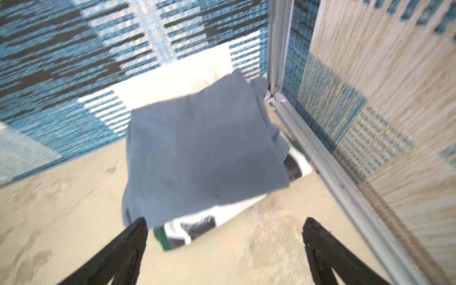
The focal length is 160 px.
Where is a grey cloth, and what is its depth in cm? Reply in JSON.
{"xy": [208, 149], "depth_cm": 23.4}
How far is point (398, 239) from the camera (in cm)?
24.0
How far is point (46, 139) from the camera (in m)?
0.358
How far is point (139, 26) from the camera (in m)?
0.270
